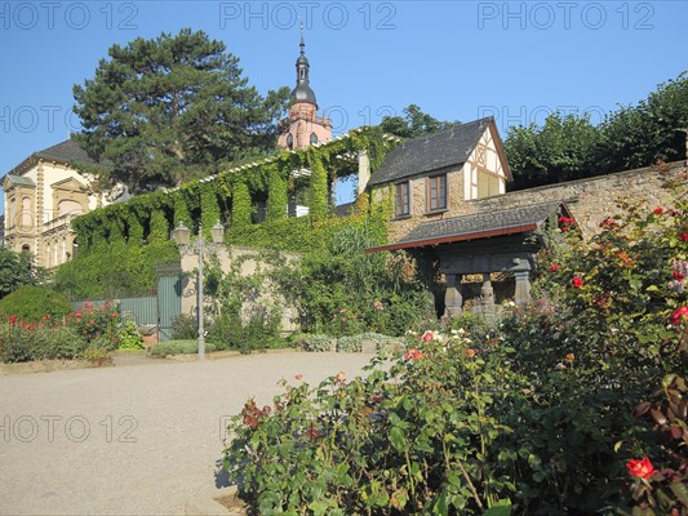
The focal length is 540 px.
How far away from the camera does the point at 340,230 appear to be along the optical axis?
19.6 m

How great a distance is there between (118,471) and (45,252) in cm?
4630

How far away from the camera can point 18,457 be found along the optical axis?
4.95 meters

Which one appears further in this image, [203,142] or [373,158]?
[203,142]

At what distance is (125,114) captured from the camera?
3015 cm

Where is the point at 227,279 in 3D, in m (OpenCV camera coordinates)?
(-3.35, 0.62, 15.58)

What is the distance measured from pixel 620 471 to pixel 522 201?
16.0 metres

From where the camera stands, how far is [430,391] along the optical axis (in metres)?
3.06

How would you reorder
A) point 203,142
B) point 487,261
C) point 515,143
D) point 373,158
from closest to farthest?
point 487,261
point 373,158
point 515,143
point 203,142

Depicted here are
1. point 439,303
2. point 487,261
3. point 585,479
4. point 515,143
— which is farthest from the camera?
point 515,143

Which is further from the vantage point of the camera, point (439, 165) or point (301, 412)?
point (439, 165)

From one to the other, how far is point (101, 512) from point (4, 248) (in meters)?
22.1

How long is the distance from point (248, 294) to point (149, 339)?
3.40 m

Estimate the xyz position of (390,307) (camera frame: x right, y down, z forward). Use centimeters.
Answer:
(130, 139, 1509)

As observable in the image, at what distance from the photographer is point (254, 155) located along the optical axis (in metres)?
31.5

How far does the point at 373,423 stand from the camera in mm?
3167

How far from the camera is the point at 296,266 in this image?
17225 millimetres

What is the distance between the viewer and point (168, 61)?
30.9 m

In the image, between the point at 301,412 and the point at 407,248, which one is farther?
the point at 407,248

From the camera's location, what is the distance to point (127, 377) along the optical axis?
32.3 feet

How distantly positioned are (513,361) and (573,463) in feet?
4.24

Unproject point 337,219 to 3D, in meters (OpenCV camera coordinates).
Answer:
(-0.24, -1.43, 20.25)

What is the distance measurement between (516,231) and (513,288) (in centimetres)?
391
